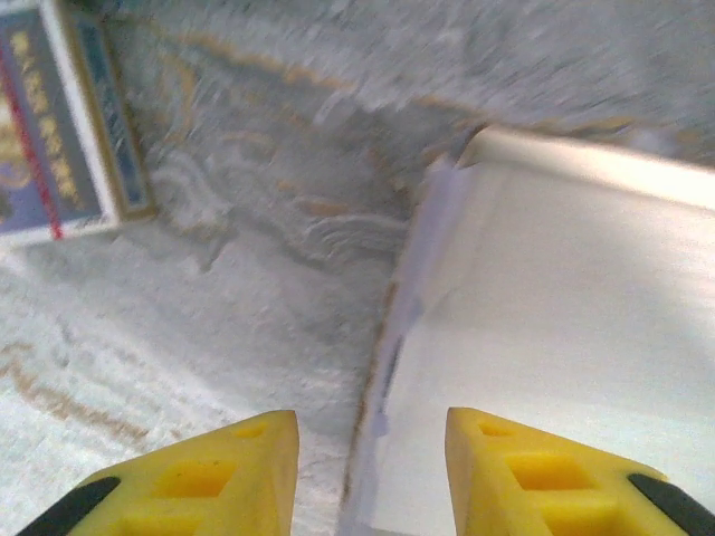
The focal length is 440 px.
Input: What is the distance between the camera and the surface at (22, 303), in cm?
Output: 14.6
Input: Depth to the surface at (565, 317), please. (Unit: cm)
Output: 13.8
Input: Could you tell me how far apart the surface at (535, 78) and the surface at (572, 152) really are, in cm?
Output: 2.3
Input: Tell me the distance between the camera and the surface at (535, 78). (Unit: cm)
Output: 12.1
Input: Estimate the true distance between the surface at (22, 303) and the surface at (92, 376). (Unit: cm)
Output: 3.3
Input: Quick one: depth of the surface at (92, 376), in cm?
Output: 15.1
Input: Which is closer to where the photo was taken from, the surface at (562, 482) or the surface at (358, 49)?
Output: surface at (562, 482)
Input: How far is it from the surface at (358, 49) over to the surface at (565, 317), in cm?
Output: 10.2
